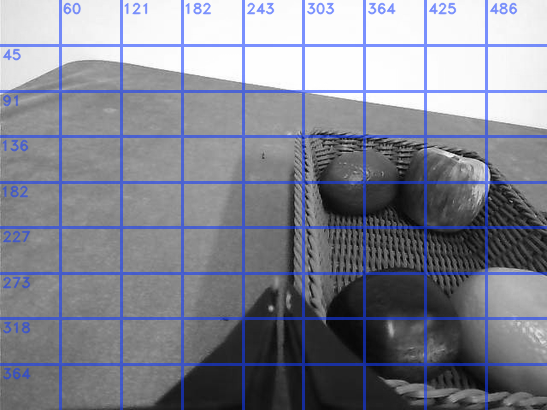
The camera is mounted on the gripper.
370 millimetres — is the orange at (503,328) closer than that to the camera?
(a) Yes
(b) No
a
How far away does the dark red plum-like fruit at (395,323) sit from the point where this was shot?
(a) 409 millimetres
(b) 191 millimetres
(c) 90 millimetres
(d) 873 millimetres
b
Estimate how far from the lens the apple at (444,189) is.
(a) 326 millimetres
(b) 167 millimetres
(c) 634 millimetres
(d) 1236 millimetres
a
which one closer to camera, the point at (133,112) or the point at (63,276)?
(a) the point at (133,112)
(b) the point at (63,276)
b
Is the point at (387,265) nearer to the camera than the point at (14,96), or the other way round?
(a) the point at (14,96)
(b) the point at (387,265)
b
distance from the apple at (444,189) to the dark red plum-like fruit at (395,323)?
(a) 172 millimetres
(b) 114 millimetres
a
